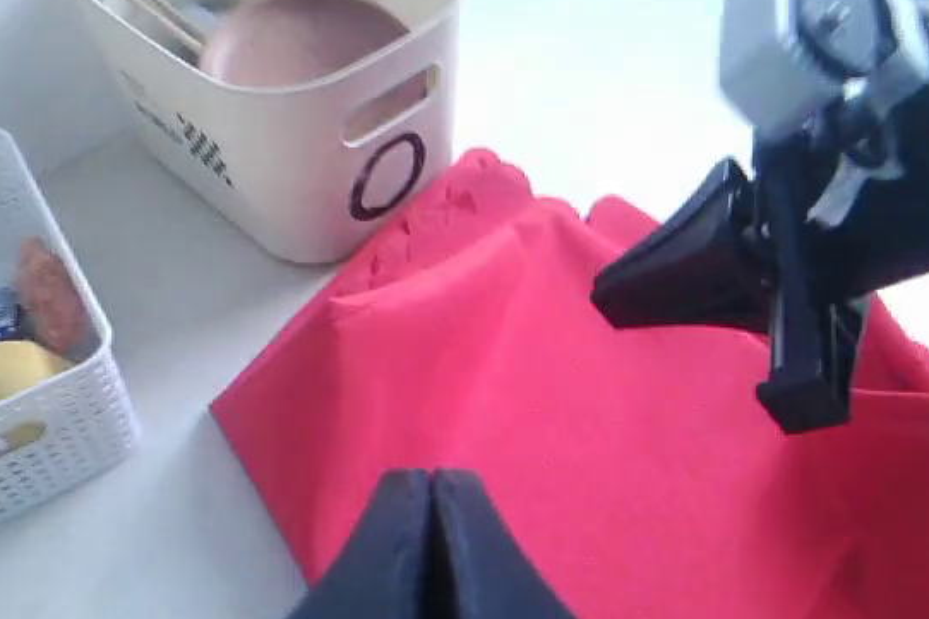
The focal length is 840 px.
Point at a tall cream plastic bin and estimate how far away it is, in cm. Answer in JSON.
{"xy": [273, 155], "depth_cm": 49.3}
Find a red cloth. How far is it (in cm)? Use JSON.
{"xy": [787, 583], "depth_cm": 41.1}
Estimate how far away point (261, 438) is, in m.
0.465
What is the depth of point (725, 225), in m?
0.268
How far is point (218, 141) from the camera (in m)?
0.514
